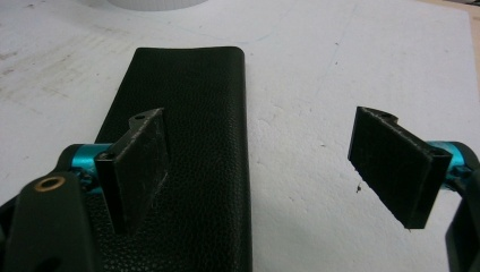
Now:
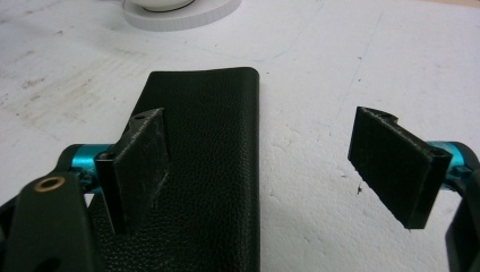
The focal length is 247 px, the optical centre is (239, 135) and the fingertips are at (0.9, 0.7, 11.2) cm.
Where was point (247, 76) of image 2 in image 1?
[233, 55]
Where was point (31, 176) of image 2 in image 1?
[10, 149]
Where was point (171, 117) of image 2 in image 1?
[160, 90]
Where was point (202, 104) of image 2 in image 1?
[190, 79]
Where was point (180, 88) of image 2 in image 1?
[168, 65]
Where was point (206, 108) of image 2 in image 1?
[195, 83]
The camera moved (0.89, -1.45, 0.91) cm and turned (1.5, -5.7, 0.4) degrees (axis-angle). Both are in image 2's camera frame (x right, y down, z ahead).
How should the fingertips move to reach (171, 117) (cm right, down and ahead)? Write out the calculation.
Match in image 1: (160, 90)
Lens distortion: small
With the camera's turn undone = (160, 90) rotated by (-1.5, 5.7, -0.4) degrees = (186, 98)
Disparity in y = 98 − 117 = -19 px
Pixels from centre = 98 − 135 = -37 px
Depth = (focal length × move down − pixels from centre × move ahead) / disparity = (247 × (-1.45) − (-37) × 0.91) / (-19) = (-358.15 − (-33.67)) / (-19) = -324.48 / (-19) = 17.1 cm
Right of the camera = (x − centre x) × depth / focal length = (171 − 239) × 17.1 / 247 = -4.7 cm
Down from the camera = (y − centre y) × depth / focal length = (117 − 135) × 17.1 / 247 = -1.2 cm
From the fingertips = (right, down, depth) − fingertips = (-4.7, -1.2, 17.1) − (0.9, 0.7, 11.2) = (-5.6, -1.9, 5.9) cm
Would the fingertips close on that exact spot? no
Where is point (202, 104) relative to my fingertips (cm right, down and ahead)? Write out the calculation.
Match in image 1: (190, 79)
Lens distortion: small
With the camera's turn undone = (190, 79) rotated by (-1.5, 5.7, -0.4) degrees = (215, 87)
Disparity in y = 87 − 104 = -17 px
Pixels from centre = 87 − 135 = -48 px
Depth = (focal length × move down − pixels from centre × move ahead) / disparity = (247 × (-1.45) − (-48) × 0.91) / (-17) = (-358.15 − (-43.68)) / (-17) = -314.47 / (-17) = 18.5 cm
Right of the camera = (x − centre x) × depth / focal length = (202 − 239) × 18.5 / 247 = -2.8 cm
Down from the camera = (y − centre y) × depth / focal length = (104 − 135) × 18.5 / 247 = -2.3 cm
From the fingertips = (right, down, depth) − fingertips = (-2.8, -2.3, 18.5) − (0.9, 0.7, 11.2) = (-3.7, -3.0, 7.3) cm
Would the fingertips close on that exact spot? no
